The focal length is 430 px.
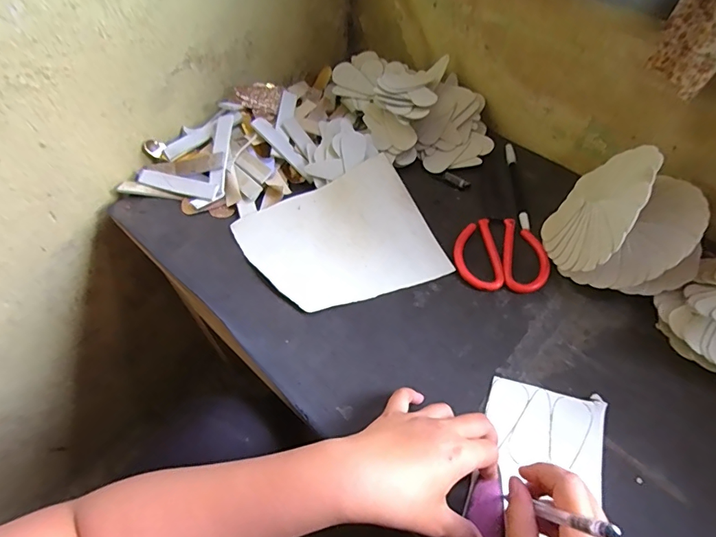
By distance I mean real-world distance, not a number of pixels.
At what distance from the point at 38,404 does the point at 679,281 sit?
2.755 feet

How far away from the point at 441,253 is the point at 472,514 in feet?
0.822

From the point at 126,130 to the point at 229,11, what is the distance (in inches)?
7.34

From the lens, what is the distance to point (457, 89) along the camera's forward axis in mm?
568

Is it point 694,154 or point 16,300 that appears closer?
point 694,154

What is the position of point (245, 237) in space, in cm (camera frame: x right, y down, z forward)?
(-12.6, -3.5, 48.3)

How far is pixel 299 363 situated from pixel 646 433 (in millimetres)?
305

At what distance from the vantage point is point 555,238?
464mm

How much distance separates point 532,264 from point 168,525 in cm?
40.4

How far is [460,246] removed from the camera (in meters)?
0.481

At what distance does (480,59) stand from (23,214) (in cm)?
57.2

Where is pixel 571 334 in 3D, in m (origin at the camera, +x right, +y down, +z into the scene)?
(0.211, 0.065, 0.425)

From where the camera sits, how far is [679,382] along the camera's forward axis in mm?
397

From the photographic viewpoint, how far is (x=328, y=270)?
0.451 metres

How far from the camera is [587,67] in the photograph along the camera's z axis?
0.470 m

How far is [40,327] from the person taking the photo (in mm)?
565

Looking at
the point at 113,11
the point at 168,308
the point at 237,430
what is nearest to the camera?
the point at 237,430

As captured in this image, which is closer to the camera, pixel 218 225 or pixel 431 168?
pixel 218 225

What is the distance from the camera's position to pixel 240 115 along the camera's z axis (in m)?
0.552

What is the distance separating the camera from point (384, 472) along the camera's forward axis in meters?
0.278

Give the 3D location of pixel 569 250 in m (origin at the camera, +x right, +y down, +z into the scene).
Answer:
(0.218, -0.018, 0.442)

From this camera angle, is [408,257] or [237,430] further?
[408,257]

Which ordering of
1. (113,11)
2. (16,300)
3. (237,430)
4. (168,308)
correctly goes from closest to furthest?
1. (237,430)
2. (113,11)
3. (16,300)
4. (168,308)
